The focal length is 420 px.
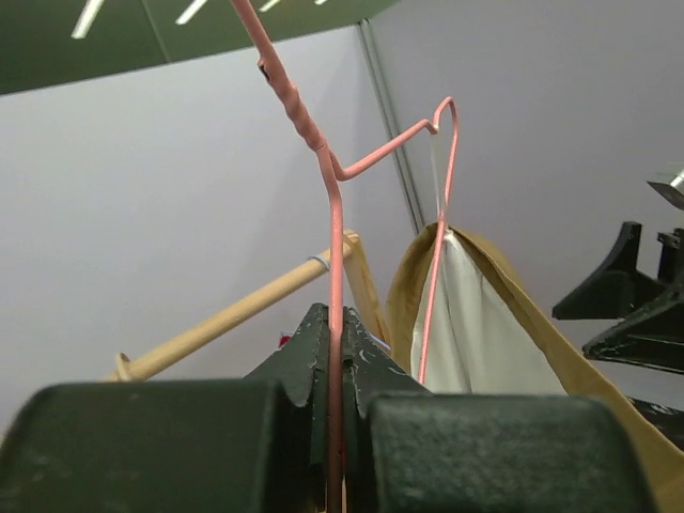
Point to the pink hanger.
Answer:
(335, 246)

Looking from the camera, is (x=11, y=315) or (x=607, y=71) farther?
(x=607, y=71)

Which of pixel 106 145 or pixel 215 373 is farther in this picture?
pixel 215 373

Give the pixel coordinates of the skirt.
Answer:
[481,321]

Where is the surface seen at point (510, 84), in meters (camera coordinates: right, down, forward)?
(0.339, -0.357, 0.840)

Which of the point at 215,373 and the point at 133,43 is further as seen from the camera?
the point at 133,43

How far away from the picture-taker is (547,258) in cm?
95.3

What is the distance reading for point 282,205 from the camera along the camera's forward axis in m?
0.90

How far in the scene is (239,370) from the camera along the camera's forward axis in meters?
0.86

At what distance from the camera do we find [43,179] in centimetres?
62.4

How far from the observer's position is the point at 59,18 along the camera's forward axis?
1476mm

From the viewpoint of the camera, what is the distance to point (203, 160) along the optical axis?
2.566 feet

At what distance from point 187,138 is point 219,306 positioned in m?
0.32

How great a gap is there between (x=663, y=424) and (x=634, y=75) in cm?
66.1

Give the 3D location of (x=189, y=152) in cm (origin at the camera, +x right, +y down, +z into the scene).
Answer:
(-28.4, -19.9, 76.5)

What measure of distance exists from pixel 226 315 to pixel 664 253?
0.48 m

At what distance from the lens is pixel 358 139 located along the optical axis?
1029mm

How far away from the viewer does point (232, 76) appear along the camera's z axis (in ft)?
2.65

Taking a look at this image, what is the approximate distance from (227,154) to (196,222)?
148 millimetres
